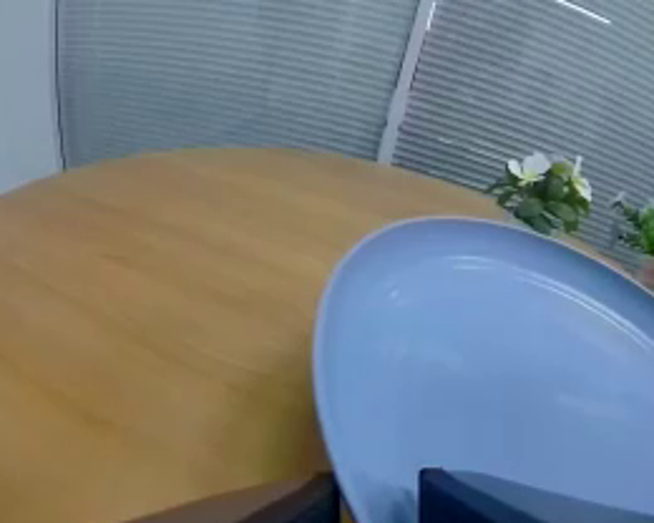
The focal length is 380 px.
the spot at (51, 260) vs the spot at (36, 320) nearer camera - the spot at (36, 320)
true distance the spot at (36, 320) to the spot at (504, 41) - 100.0 centimeters
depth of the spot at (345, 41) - 86.8 centimeters
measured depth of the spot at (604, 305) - 18.5 centimeters
